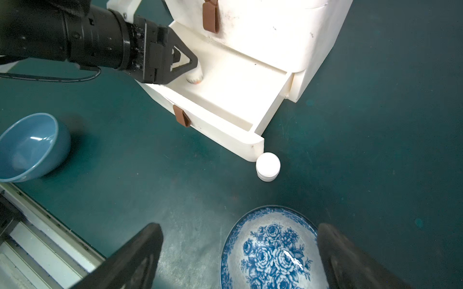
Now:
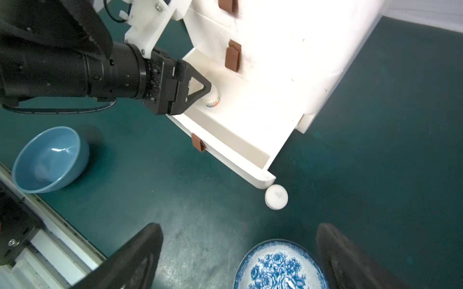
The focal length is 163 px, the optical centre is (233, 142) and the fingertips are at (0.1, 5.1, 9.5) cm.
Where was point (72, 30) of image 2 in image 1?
out of view
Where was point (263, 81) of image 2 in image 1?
[246, 42]
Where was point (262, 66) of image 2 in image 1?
[243, 23]
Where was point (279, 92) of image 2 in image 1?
[264, 53]
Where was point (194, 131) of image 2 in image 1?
[174, 100]
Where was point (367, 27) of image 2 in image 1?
out of view
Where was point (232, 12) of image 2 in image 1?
out of view
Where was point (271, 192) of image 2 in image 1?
[262, 161]
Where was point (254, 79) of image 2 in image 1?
[236, 43]
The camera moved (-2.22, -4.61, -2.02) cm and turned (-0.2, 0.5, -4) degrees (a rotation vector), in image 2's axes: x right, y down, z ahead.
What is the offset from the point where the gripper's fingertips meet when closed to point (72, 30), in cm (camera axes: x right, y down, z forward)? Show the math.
Match in image 1: out of view, so can't triangulate
Depth by eye ≈ 13.6 cm
Right of the camera ≈ -13.6 cm
Down from the camera ≈ -8.7 cm
Offset = (right, down, depth) - fingertips = (-13.6, -8.7, 13.6) - (0.1, 5.1, 9.5) = (-13.7, -13.8, 4.1) cm
Between the fingers? no
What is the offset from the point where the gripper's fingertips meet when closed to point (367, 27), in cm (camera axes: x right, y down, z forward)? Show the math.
Match in image 1: out of view, so can't triangulate
Depth by eye ≈ 14.7 cm
Right of the camera ≈ 12.1 cm
Down from the camera ≈ -9.7 cm
Offset = (right, down, depth) - fingertips = (12.1, -9.7, 14.7) - (0.1, 5.1, 9.5) = (12.0, -14.8, 5.2) cm
Between the fingers? no
